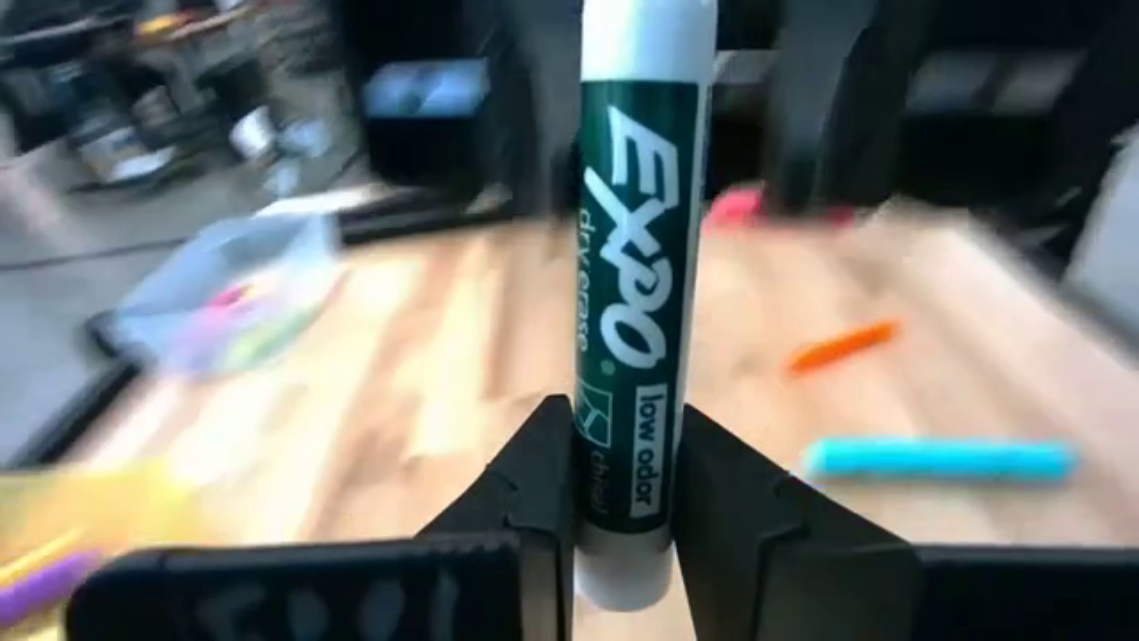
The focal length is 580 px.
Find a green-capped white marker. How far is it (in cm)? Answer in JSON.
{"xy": [646, 36], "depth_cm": 6.6}
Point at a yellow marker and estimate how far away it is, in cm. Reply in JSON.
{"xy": [57, 549], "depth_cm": 30.5}
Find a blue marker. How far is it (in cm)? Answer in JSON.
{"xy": [979, 460], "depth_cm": 28.9}
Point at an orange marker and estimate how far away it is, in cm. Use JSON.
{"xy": [832, 349], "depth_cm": 38.4}
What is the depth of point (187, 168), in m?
3.640
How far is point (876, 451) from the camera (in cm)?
30.1
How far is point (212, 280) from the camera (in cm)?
56.2
